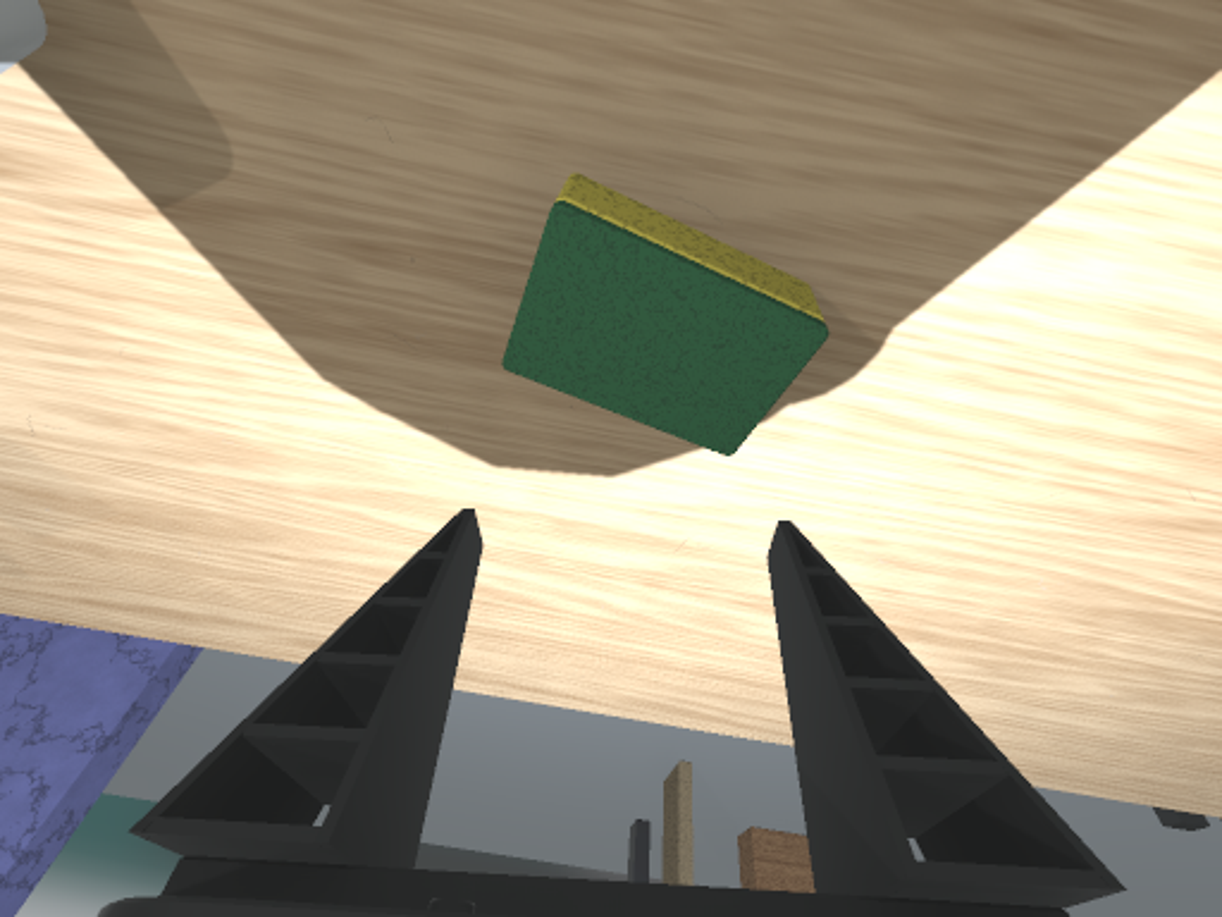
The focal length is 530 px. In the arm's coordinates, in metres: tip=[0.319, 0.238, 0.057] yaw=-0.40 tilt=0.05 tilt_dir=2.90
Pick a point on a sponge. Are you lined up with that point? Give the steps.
Sponge: at (659, 321)
Where the gripper would land: (641, 363)
Gap right in the image ≈ 0.005 m
Gap up in the image ≈ 0.015 m
Image right, in the arm's axes = (cos(yaw), sin(yaw)) = (cos(-0.40), sin(-0.40)) = (0.921, -0.389)
Image up, in the arm's axes = (-sin(yaw), cos(yaw)) = (0.389, 0.921)
Move = gap right × image right + gap up × image up = 0.005 × (0.921, -0.389) + 0.015 × (0.389, 0.921) = (0.010, 0.012) m
Target = tip + move = (0.319, 0.238) + (0.010, 0.012) = (0.329, 0.250) m
Distance to move = √(0.010² + 0.012²) = 0.016 m
Lined up (within 0.02 m)? 0.016 < 0.02, so yes
